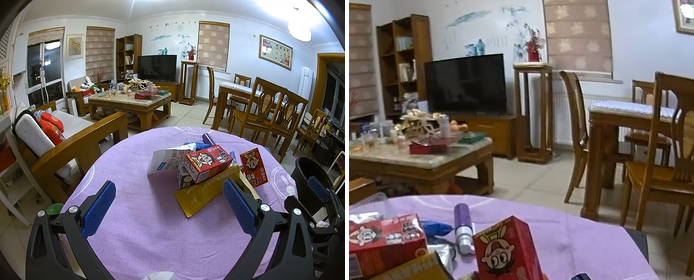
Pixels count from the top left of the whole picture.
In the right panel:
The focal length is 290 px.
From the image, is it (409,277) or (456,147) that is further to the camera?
(456,147)

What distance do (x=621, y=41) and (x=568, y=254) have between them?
3357 millimetres

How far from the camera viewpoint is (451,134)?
2.095m

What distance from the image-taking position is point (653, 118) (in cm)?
128.1

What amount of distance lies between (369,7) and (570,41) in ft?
9.788

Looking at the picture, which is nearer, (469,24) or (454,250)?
(454,250)

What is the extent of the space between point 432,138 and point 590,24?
7.936ft

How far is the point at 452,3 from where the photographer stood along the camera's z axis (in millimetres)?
3863

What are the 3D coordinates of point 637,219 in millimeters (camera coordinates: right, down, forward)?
(626, 375, 1421)

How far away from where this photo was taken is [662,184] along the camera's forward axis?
1.356 m

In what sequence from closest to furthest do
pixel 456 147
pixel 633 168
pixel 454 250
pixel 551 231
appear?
pixel 454 250 → pixel 551 231 → pixel 633 168 → pixel 456 147

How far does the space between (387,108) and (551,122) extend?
8.356 feet

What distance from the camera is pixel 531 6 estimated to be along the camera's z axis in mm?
3495

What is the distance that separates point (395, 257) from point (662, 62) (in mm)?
3510

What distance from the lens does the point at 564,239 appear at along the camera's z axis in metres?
0.362

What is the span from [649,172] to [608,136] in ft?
4.182

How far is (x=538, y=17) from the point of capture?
350.1 centimetres

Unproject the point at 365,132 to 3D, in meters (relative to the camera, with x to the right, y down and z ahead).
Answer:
(-1.373, -0.105, 2.368)

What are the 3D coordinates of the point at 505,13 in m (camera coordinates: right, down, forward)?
(-0.119, -1.668, 3.646)

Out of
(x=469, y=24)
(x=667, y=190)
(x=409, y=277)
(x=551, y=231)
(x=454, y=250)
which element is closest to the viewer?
(x=409, y=277)

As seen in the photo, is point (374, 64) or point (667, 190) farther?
point (374, 64)

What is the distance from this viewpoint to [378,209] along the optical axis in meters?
0.433

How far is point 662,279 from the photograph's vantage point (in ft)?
4.382
